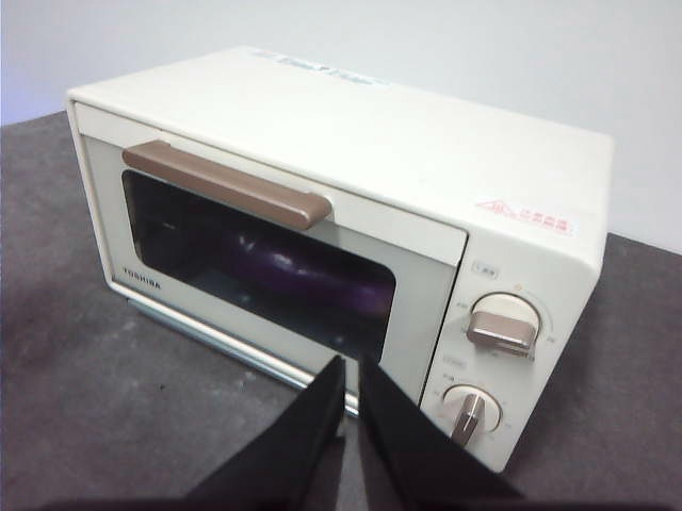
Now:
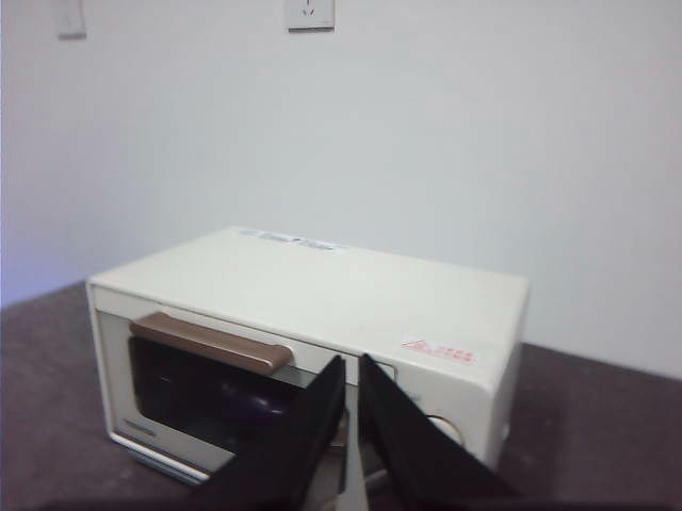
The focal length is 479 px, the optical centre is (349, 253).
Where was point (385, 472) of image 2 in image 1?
on the gripper
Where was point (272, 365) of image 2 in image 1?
[308, 218]
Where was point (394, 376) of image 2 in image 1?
[465, 243]
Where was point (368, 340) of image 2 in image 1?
[432, 197]
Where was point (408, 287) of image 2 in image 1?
[472, 136]
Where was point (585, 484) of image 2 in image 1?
[621, 368]
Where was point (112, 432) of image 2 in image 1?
[110, 281]
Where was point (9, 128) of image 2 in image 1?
out of view
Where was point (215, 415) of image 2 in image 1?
[230, 271]
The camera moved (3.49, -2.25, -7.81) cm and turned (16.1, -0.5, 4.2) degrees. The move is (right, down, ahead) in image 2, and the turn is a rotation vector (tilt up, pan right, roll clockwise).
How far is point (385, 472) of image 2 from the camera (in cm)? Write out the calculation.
Same point in image 1: it moves with the camera, so can't triangulate
Depth ~ 8.0 cm
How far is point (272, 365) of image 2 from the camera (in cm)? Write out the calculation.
Same point in image 1: (308, 218)
Lens distortion: small
With the camera's turn undone = (308, 218) rotated by (-16.1, 0.5, -4.2) degrees = (314, 357)
Parallax in x = 314 - 272 = 42 px
Pixels from centre = 314 - 349 = -35 px
Depth = (focal length * move right - pixels from centre * move ahead) / parallax = (479 * 3.49 - (-35) * (-7.81)) / 42 = (1671.71 - 273.35) / 42 = 1398.36 / 42 = 33.3 cm
